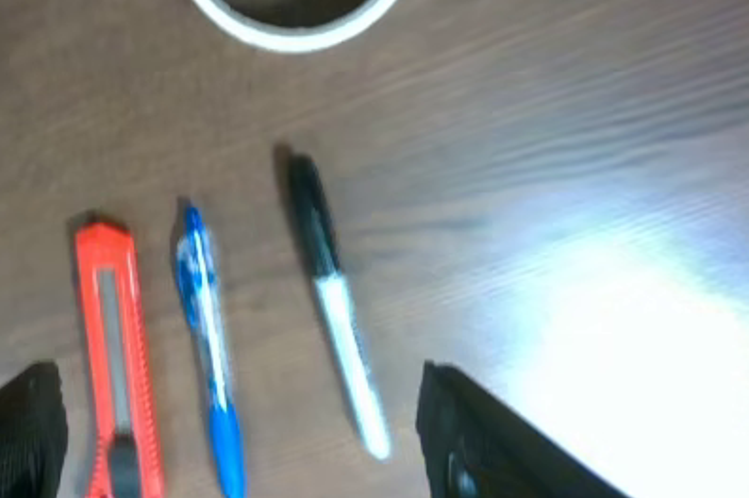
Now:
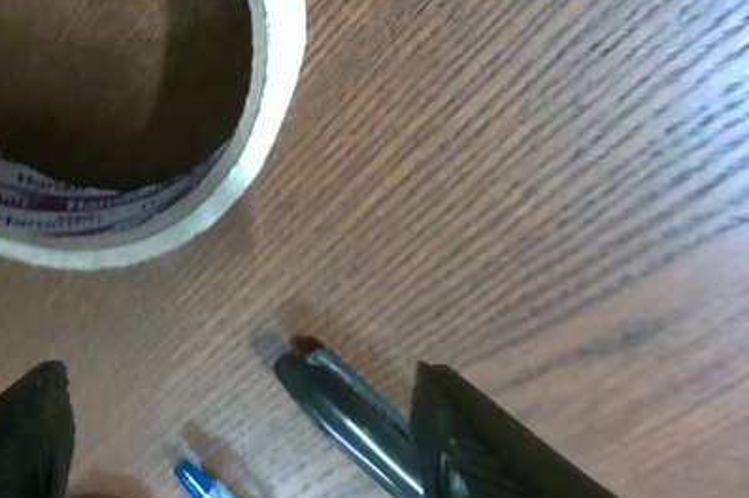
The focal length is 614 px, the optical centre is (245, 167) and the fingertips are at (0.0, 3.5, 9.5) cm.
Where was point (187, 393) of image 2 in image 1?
[218, 167]
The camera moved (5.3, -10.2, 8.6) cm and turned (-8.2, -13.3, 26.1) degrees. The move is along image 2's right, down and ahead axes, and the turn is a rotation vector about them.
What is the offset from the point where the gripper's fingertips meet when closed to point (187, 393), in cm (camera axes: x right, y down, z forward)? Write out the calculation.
In image 1: (218, 167)
Lens distortion: small
Without the rotation = (218, 167) rotated by (8.2, 13.3, -26.1) degrees = (340, 60)
Disparity in y = 60 - 393 = -333 px
Pixels from centre = 60 - 167 = -107 px
Depth = (focal length × move down - pixels from centre × move ahead) / disparity = (614 × (-10.2) - (-107) × 8.6) / (-333) = (-6262.8 - (-920.2)) / (-333) = -5342.6 / (-333) = 16.0 cm
Right of the camera = (x - centre x) × depth / focal length = (187 - 245) × 16.0 / 614 = -1.5 cm
Down from the camera = (y - centre y) × depth / focal length = (393 - 167) × 16.0 / 614 = 5.9 cm
From the fingertips = (right, down, depth) - fingertips = (-1.5, 5.9, 16.0) - (0.0, 3.5, 9.5) = (-1.5, 2.4, 6.5) cm
Would the fingertips close on that exact spot? no
